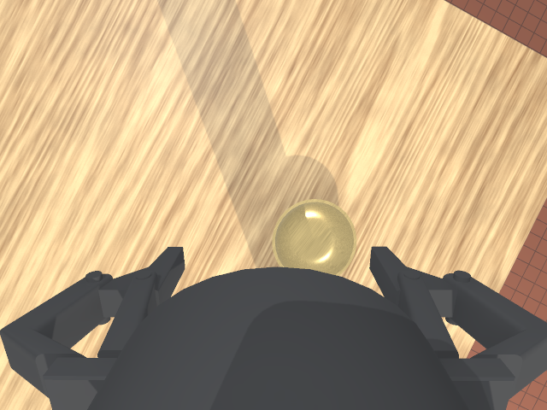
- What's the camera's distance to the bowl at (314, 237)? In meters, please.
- 0.373 m.
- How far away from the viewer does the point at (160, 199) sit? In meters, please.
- 0.366 m.
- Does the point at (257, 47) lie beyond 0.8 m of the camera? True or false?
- False.
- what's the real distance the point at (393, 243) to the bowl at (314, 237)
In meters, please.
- 0.089 m.
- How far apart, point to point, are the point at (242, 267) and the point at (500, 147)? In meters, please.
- 0.318 m.
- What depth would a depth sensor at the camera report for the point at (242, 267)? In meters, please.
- 0.373 m.
